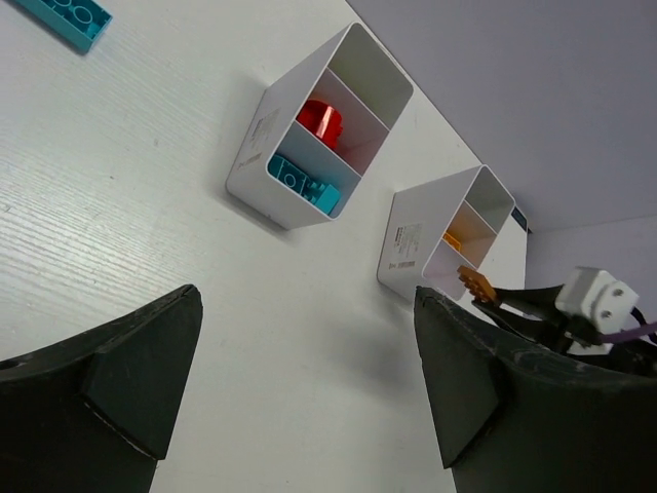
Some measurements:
Which direction, left or right, aligns the end effector with the teal-blue lego near x=78, y=21?
[A] left
[B] right
A

Left of the end effector or right of it, where's the label near x=407, y=235?
[A] left
[B] right
B

how far ahead along the gripper direction is the teal-blue lego near x=78, y=21
[A] 149 mm
[B] 245 mm
[C] 658 mm
[D] 401 mm
B

In gripper-forward terms, how far away is the label near x=407, y=235 from the tips?
[A] 794 mm
[B] 461 mm
[C] 268 mm
C

